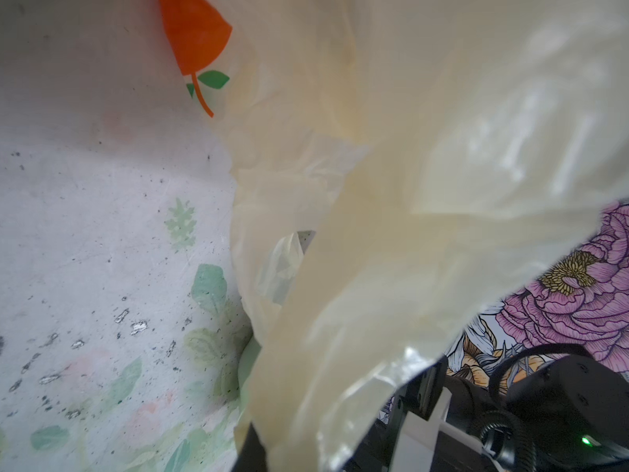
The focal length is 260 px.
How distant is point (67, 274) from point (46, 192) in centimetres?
4.2

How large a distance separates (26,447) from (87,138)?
16.6 centimetres

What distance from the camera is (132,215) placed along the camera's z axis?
0.471ft

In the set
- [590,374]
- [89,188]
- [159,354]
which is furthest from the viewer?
[590,374]

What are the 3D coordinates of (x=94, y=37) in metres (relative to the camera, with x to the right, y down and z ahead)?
(-0.101, -0.085, 0.107)

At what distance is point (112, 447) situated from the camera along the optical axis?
7.08 inches

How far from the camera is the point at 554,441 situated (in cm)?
21.0

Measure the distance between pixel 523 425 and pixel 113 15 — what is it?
1.184 ft

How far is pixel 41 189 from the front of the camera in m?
0.108

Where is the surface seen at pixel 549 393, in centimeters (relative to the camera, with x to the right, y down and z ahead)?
(16.5, 10.5, 21.4)

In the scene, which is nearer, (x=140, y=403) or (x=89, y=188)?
(x=89, y=188)

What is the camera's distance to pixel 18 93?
0.093 m

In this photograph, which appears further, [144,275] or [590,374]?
[590,374]

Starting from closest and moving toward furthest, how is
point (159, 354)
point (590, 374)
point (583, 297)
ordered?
point (159, 354)
point (590, 374)
point (583, 297)

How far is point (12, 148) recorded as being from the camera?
0.096 metres

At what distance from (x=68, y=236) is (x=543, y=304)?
0.841 meters

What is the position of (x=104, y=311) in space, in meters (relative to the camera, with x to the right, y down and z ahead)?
(-0.127, 0.043, 0.147)

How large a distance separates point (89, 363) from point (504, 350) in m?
0.815

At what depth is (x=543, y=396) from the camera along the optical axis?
218 millimetres

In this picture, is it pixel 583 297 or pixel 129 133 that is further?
pixel 583 297

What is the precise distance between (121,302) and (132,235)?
0.041 metres

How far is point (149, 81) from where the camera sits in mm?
131

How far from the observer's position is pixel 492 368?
27.57 inches
